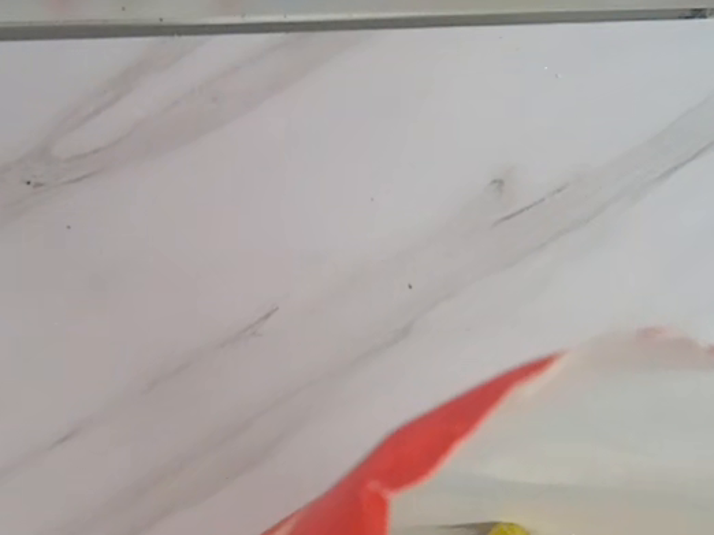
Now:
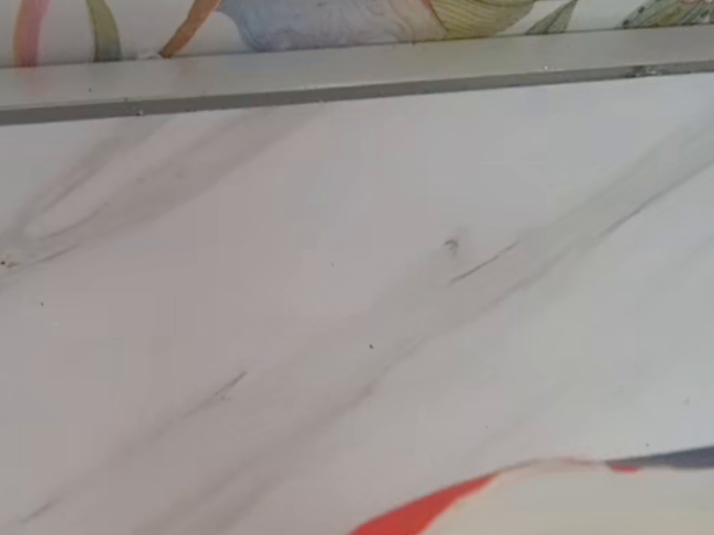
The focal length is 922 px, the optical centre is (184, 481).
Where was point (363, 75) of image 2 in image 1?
[410, 5]
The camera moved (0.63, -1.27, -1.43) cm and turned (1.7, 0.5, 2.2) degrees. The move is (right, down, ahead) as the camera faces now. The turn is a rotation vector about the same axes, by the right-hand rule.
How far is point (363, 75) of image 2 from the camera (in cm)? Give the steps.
In image 1: (410, 5)
Lens distortion: small, but non-square pixels can throw off triangulation
Depth by eye ≈ 44.5 cm
